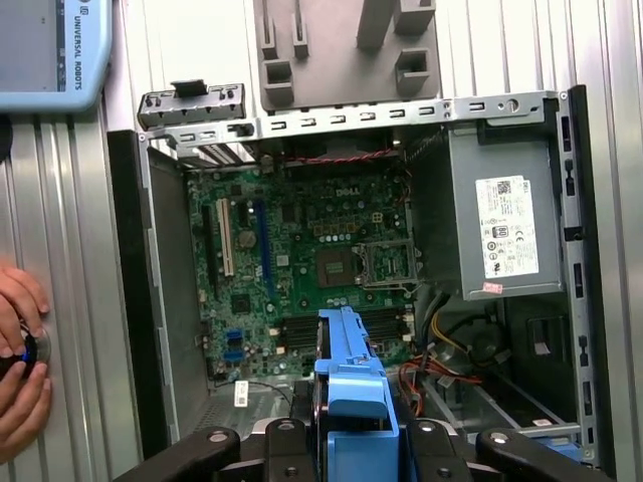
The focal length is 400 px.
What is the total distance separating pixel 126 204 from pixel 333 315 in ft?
0.58

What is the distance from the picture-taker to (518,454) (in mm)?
99

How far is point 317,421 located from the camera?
0.12 metres

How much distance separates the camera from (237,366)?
0.45m

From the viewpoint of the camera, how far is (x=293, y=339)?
17.66 inches

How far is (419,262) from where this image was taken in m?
0.43

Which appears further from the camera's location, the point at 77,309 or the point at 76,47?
the point at 77,309

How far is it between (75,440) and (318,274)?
360 mm

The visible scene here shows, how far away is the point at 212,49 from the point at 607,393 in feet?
1.68

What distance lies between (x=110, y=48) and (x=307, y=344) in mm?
395

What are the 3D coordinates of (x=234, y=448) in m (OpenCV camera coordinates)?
(-0.023, 0.053, 0.103)

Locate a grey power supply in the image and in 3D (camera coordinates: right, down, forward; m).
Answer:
(507, 221), at (0.145, -0.020, 0.308)

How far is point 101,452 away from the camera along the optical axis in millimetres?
477

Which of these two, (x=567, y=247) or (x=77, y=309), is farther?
(x=77, y=309)

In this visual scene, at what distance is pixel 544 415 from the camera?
33.8cm

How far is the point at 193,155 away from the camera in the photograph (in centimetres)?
34.9

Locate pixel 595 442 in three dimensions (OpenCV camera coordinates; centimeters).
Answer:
(21.1, 15.1, 30.4)

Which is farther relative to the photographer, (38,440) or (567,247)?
(38,440)
